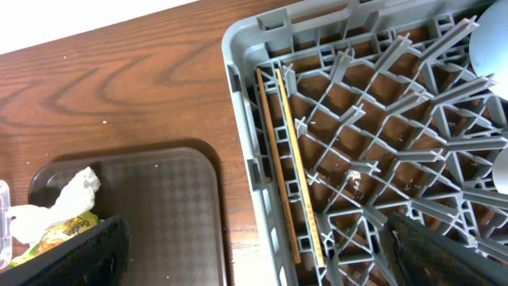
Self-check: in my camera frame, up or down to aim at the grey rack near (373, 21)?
Up.
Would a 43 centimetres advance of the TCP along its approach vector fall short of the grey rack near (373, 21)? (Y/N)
N.
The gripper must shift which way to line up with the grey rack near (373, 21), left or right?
Right.
